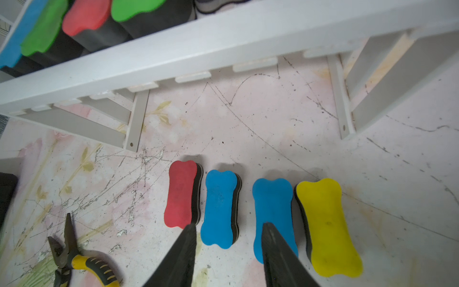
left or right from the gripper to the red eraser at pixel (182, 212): Left
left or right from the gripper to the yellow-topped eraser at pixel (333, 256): Right
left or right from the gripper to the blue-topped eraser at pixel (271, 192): Right
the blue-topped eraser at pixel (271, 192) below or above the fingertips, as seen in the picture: Above
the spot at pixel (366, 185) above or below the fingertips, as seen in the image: Above
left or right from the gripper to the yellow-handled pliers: Left
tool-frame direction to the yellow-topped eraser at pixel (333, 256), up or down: Down
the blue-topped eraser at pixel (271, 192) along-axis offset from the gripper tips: 6 centimeters
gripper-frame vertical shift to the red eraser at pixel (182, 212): Down: 6 centimeters
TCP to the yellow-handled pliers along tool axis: 6 centimeters
